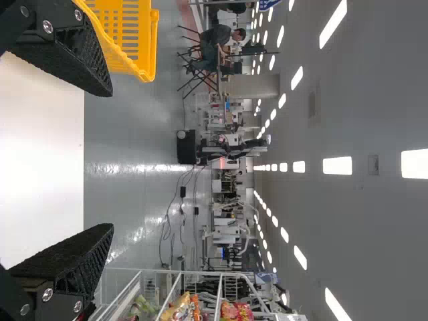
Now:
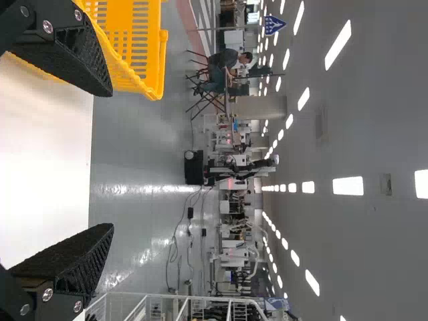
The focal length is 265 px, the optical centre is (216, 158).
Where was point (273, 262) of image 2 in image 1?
[263, 239]
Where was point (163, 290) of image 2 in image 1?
[157, 266]
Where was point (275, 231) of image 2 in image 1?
[266, 209]
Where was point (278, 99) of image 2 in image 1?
[271, 78]
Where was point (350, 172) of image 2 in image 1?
[339, 153]
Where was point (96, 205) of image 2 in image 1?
[89, 184]
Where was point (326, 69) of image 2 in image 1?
[320, 48]
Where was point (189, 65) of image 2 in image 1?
[181, 42]
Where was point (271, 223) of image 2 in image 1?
[262, 201]
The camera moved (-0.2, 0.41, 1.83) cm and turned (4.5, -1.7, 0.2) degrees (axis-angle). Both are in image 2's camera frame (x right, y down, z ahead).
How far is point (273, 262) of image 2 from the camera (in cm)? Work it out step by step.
Same point in image 1: (263, 239)
Lens distortion: small
Corrected for the turn = (263, 239) rotated by (-4.5, 1.7, -0.2) degrees = (273, 263)
Disparity in y = 263 - 262 = 1 px, too small to triangulate
Depth by eye ≈ 861.7 cm
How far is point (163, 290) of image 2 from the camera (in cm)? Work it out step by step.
Same point in image 1: (157, 266)
Lens distortion: small
Corrected for the turn = (157, 266) rotated by (-4.5, 1.7, -0.2) degrees = (164, 291)
Disparity in x = 164 - 163 = 1 px, too small to triangulate
Depth by eye ≈ 323.4 cm
